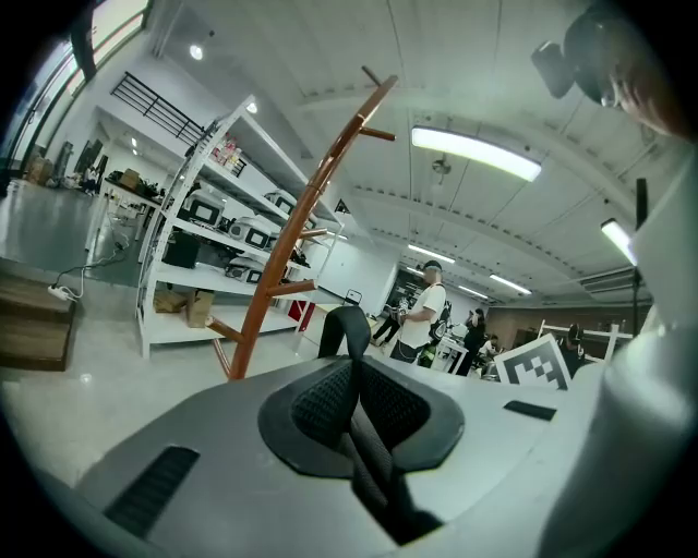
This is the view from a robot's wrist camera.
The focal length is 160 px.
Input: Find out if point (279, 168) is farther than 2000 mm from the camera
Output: no
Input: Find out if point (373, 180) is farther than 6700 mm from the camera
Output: no
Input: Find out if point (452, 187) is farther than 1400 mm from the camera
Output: yes
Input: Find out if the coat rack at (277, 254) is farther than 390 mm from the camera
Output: no
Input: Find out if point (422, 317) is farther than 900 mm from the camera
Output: yes
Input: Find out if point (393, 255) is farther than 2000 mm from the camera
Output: yes
